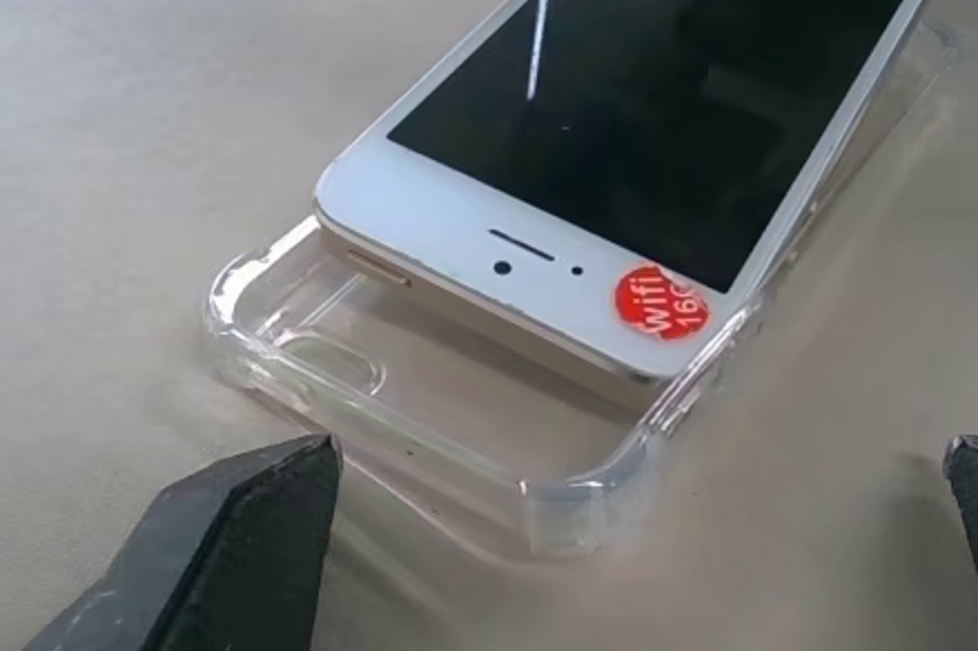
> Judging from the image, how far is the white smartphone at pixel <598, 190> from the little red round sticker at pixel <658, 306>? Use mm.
21 millimetres
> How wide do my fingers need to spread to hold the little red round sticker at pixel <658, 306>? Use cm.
1.1 centimetres
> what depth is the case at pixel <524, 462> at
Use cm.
10.8 centimetres
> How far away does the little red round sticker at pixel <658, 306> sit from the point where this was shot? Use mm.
108 millimetres
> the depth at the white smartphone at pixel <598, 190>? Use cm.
11.8 centimetres
